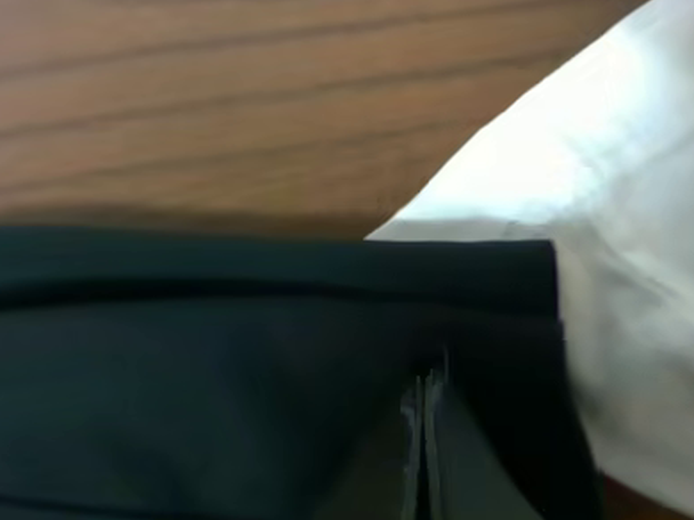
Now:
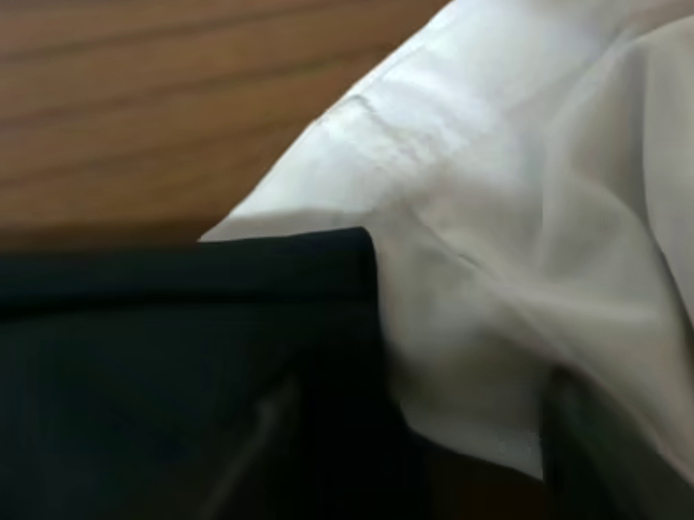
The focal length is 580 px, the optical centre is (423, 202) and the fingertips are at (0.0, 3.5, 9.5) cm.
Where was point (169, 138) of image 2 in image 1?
[330, 133]
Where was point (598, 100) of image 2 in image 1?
out of view
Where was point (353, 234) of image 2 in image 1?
[542, 246]
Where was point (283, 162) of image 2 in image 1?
[451, 166]
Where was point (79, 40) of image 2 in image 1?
[245, 33]
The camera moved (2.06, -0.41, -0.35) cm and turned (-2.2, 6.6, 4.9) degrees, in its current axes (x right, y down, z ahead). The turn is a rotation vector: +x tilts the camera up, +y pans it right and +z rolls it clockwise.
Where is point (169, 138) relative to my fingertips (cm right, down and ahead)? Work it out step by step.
In image 1: (330, 133)
Lens distortion: small
Corrected for the turn = (330, 133) rotated by (2.2, -6.6, -4.9) degrees = (252, 120)
Parallax in x = 252 − 169 = 83 px
Pixels from centre = 252 − 423 = -171 px
Depth = (focal length × move right − pixels from centre × move ahead) ÷ parallax = (580 × 2.06 − (-171) × (-0.35)) ÷ 83 = (1194.8 − 59.85) ÷ 83 = 1134.95 ÷ 83 = 13.7 cm
Right of the camera = (x − centre x) × depth ÷ focal length = (169 − 423) × 13.7 ÷ 580 = -6.0 cm
Down from the camera = (y − centre y) × depth ÷ focal length = (138 − 202) × 13.7 ÷ 580 = -1.5 cm
From the fingertips = (right, down, depth) − fingertips = (-6.0, -1.5, 13.7) − (0.0, 3.5, 9.5) = (-6.0, -5.0, 4.2) cm
Would closing now pinch that exact spot? no
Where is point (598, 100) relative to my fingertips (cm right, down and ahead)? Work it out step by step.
In image 1: out of view, so can't triangulate
Estimated depth ≈ 11.0 cm
Right of the camera = (x − centre x) × depth ÷ focal length = (598 − 423) × 11.0 ÷ 580 = 3.3 cm
Down from the camera = (y − centre y) × depth ÷ focal length = (100 − 202) × 11.0 ÷ 580 = -1.9 cm
From the fingertips = (right, down, depth) − fingertips = (3.3, -1.9, 11.0) − (0.0, 3.5, 9.5) = (3.3, -5.4, 1.5) cm
Would closing now pinch that exact spot? no
